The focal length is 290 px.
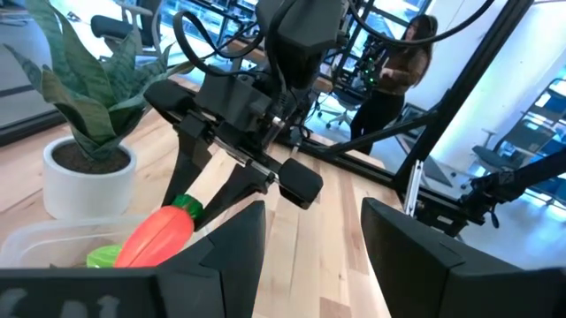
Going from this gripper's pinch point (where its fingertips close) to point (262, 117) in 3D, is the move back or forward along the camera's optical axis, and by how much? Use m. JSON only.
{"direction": "forward", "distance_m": 0.107}

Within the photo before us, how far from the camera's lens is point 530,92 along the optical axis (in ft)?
11.519

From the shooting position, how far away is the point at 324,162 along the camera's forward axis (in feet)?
2.568

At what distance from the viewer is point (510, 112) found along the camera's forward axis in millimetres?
3620

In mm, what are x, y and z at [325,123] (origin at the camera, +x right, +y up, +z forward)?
(499, 482, 3582)

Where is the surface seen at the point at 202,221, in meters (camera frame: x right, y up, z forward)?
(-0.073, -0.052, 0.251)

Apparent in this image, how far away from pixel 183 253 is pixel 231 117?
0.167 m

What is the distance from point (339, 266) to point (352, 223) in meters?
0.139

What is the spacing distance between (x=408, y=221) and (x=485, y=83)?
14.583 ft

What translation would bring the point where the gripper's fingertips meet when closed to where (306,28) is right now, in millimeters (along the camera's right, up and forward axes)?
(5, 114, 94)

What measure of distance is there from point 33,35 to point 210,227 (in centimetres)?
355.0

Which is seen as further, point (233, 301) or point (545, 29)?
point (545, 29)

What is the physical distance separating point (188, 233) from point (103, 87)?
6.91 inches

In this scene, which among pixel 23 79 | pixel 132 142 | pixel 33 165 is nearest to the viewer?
pixel 33 165

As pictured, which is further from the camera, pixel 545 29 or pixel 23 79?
pixel 545 29

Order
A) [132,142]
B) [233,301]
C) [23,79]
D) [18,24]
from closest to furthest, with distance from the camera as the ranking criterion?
[233,301], [132,142], [23,79], [18,24]

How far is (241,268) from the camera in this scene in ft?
0.238

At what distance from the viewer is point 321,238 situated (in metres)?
0.498

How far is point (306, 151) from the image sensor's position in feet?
2.565

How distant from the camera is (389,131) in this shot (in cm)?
73.9

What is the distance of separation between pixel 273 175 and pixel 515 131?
14.935 feet

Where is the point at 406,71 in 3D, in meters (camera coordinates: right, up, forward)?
(0.968, 0.730, 2.290)

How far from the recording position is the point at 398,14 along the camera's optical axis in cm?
380.8

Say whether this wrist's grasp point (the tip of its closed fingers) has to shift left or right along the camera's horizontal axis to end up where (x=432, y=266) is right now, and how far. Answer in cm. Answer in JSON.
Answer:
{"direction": "right", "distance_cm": 2.2}

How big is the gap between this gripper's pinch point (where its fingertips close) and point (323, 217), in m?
0.458

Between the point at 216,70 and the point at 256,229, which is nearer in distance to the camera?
the point at 256,229

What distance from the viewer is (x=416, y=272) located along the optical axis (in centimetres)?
6.9
